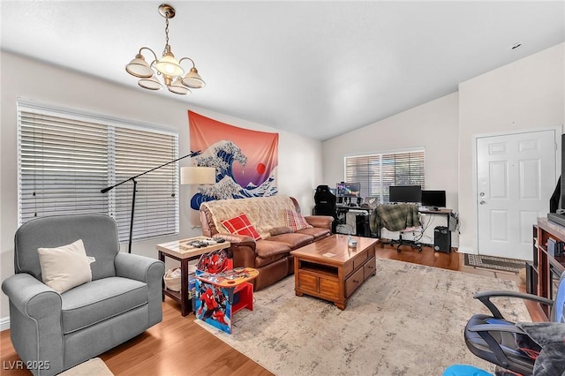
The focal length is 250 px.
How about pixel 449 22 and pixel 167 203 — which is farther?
pixel 167 203

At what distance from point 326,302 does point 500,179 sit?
11.8ft

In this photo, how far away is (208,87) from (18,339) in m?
2.81

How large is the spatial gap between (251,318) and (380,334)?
1102 millimetres

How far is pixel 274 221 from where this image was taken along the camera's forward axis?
409cm

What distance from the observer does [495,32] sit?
288 cm

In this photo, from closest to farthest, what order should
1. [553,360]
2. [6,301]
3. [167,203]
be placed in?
[553,360] → [6,301] → [167,203]

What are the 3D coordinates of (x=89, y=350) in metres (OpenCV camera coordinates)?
(-1.29, 1.09, 1.64)

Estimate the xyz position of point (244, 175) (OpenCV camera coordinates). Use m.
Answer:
(-0.65, -0.22, 4.24)

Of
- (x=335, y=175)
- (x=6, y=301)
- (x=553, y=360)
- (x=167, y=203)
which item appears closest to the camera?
(x=553, y=360)

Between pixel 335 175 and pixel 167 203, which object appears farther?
pixel 335 175

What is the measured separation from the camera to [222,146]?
386cm

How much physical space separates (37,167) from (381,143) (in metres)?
5.55

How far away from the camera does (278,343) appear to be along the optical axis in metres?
1.88

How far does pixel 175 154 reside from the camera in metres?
3.32

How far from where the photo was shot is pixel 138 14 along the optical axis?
185cm

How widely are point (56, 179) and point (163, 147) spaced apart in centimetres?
113

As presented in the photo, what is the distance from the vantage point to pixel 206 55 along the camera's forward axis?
245cm

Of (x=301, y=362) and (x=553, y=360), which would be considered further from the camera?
(x=301, y=362)

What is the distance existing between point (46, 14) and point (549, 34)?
210 inches

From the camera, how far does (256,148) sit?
14.8 feet

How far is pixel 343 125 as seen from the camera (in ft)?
18.0

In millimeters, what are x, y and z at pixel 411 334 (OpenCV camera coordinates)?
(1037, 1171, 1974)
